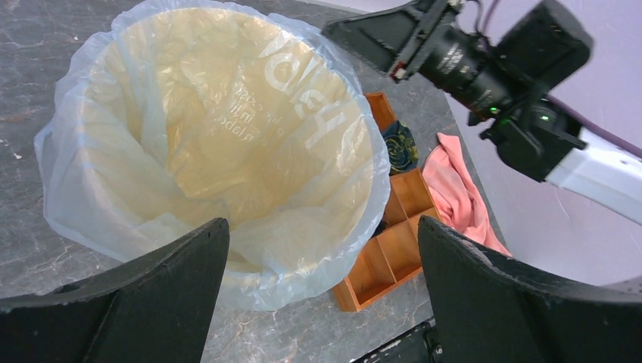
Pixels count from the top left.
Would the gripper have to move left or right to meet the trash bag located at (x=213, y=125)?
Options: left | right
left
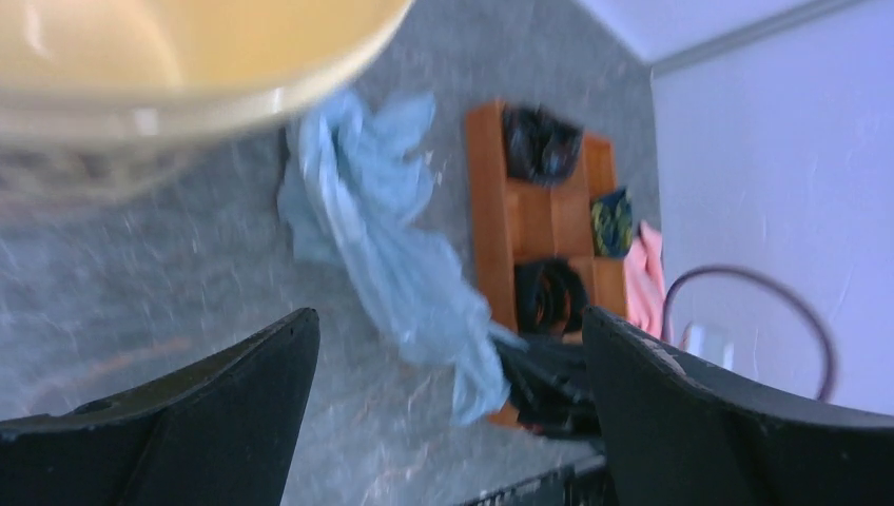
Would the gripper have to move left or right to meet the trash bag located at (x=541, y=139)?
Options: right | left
right
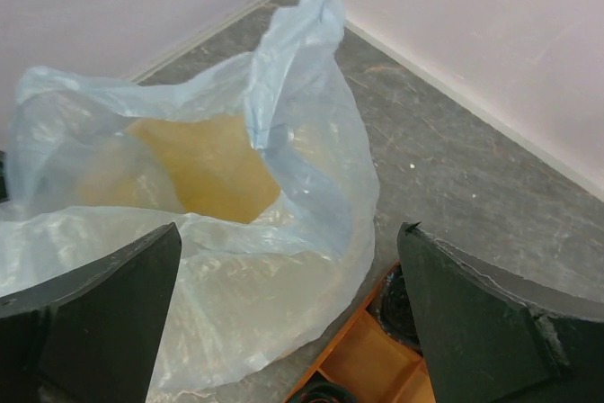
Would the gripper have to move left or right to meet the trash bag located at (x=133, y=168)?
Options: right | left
left
